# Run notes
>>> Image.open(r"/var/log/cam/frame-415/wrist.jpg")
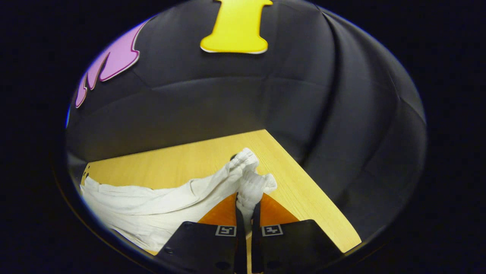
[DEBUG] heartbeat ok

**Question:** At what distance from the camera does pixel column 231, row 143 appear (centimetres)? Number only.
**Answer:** 41.8

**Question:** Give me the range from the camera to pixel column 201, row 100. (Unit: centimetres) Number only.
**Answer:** 29.1

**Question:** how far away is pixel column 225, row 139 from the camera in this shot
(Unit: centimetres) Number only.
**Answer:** 43.9

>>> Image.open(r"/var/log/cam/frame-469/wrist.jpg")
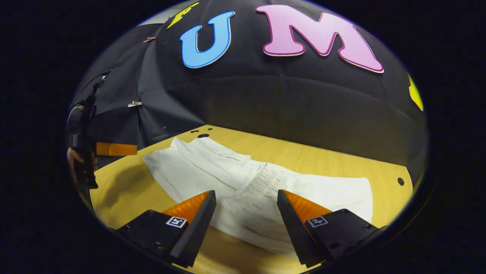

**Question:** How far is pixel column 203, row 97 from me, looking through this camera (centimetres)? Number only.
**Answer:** 54.8

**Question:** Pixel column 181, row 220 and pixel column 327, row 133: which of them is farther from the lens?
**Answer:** pixel column 327, row 133

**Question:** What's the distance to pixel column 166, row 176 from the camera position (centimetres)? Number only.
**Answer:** 26.1

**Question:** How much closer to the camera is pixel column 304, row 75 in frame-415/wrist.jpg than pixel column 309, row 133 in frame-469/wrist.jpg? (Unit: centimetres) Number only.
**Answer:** 8.9

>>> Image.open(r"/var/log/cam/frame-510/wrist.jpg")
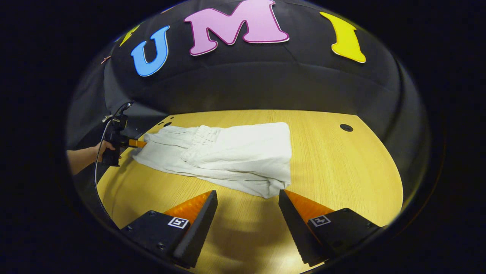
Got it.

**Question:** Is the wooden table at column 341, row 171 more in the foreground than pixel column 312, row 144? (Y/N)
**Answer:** Y.

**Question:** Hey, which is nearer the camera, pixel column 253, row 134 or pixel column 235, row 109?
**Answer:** pixel column 253, row 134

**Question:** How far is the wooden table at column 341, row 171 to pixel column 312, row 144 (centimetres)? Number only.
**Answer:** 11.3

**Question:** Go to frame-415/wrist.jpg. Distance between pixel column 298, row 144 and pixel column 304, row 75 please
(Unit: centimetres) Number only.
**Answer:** 33.0

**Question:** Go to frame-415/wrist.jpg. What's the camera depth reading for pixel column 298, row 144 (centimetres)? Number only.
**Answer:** 50.4

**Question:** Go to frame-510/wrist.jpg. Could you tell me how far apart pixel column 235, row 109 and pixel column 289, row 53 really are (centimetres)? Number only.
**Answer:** 37.1

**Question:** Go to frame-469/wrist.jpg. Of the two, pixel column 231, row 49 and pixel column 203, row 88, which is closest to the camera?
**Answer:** pixel column 231, row 49

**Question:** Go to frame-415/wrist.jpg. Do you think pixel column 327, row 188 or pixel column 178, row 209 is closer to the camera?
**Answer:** pixel column 178, row 209

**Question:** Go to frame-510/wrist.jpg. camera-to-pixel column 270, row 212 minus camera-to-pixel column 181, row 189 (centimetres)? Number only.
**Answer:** -6.2

